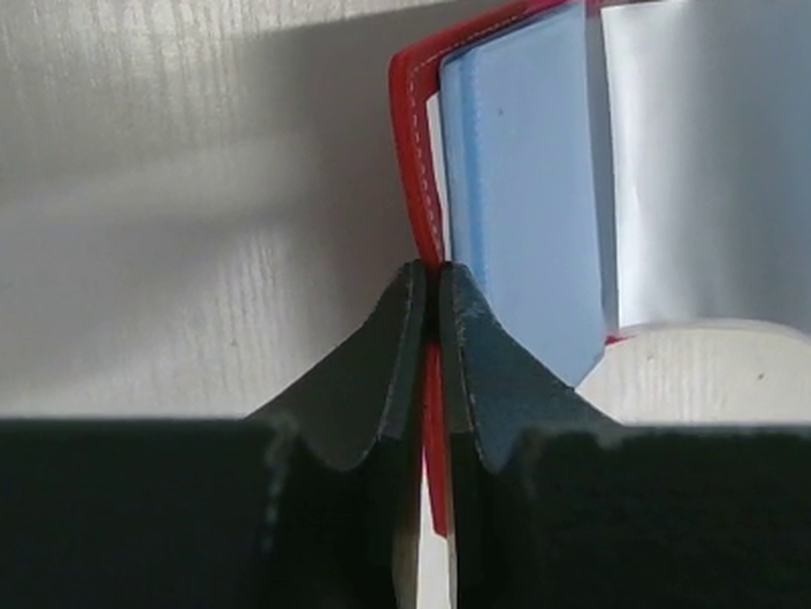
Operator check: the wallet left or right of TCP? right
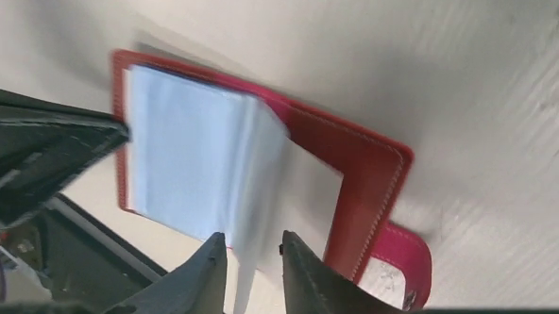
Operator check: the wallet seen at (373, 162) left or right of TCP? right
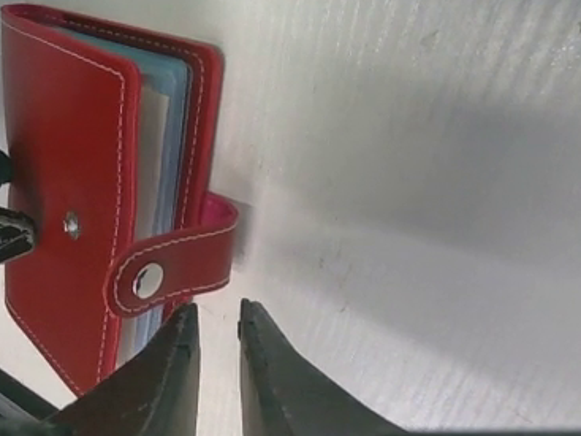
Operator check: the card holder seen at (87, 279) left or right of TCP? left
